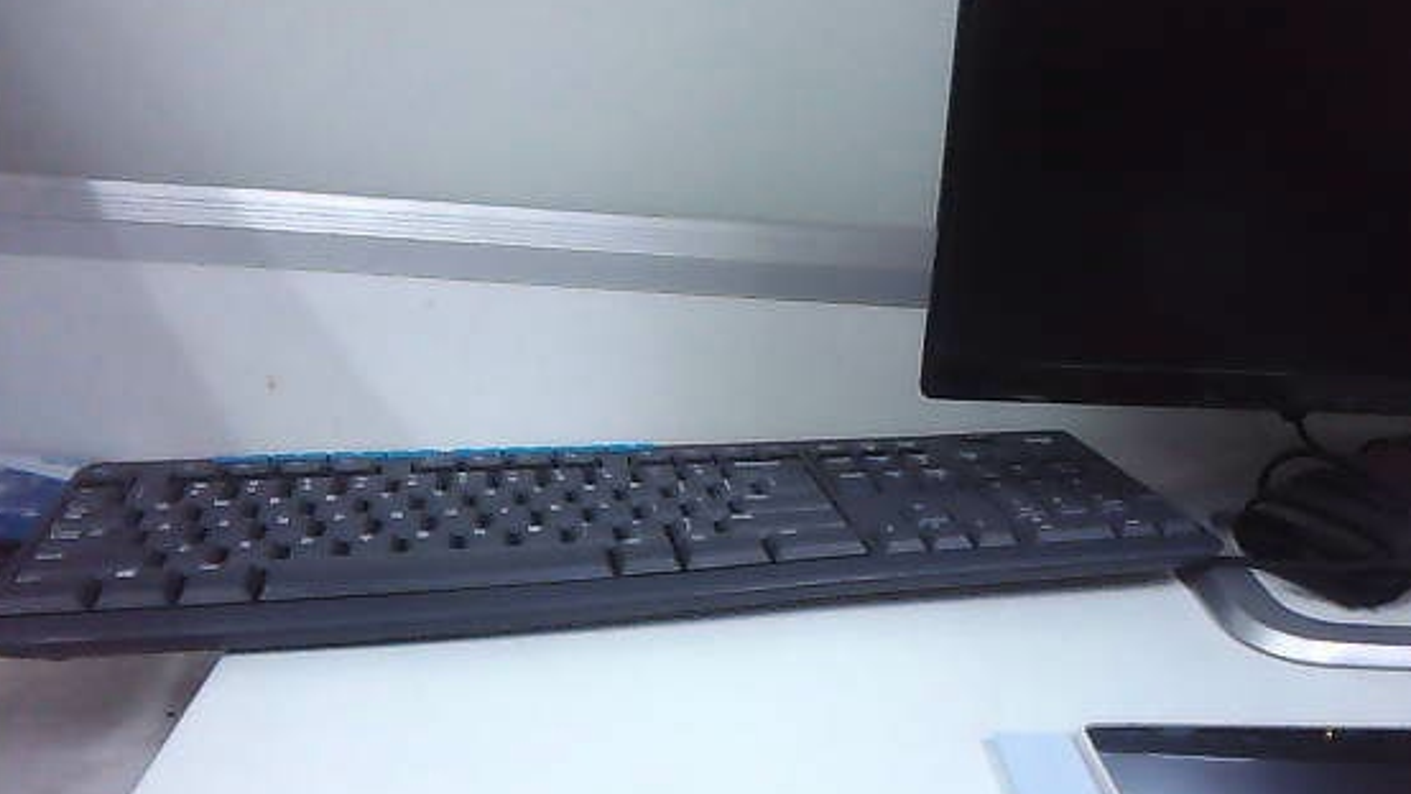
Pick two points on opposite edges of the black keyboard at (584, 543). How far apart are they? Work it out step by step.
Physical span ~ 43.9 cm
Edges: (8, 563), (1199, 523)
Span in pixels = sqrt((1199 - 8)**2 + (563 - 523)**2) = 1192 px
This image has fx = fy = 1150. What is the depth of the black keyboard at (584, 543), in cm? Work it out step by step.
Depth = focal length * physical span / span in pixels = 1150 * 43.9 / 1192 = 42.4 cm
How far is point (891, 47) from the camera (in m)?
0.558
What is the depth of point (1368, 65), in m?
0.387
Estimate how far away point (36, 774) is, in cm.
40.1
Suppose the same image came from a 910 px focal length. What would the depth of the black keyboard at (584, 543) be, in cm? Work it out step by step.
Depth = focal length * physical span / span in pixels = 910 * 43.9 / 1192 = 33.5 cm
